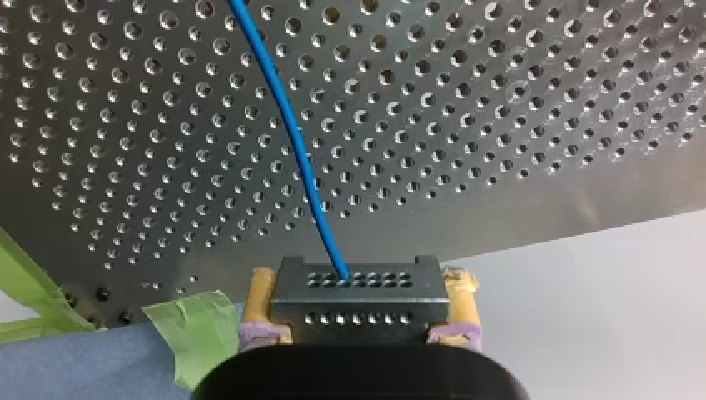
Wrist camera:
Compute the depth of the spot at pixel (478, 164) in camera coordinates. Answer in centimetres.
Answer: The spot at pixel (478, 164) sits about 31.9 centimetres away.
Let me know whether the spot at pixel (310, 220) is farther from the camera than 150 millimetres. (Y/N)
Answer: Y.
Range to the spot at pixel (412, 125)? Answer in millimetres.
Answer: I'd say 300 millimetres.
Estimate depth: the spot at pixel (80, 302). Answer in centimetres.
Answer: That's 39.0 centimetres.
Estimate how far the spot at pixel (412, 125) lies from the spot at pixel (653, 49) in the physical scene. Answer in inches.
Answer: It's about 5.4 inches.
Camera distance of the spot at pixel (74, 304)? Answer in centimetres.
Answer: The depth is 38.9 centimetres.
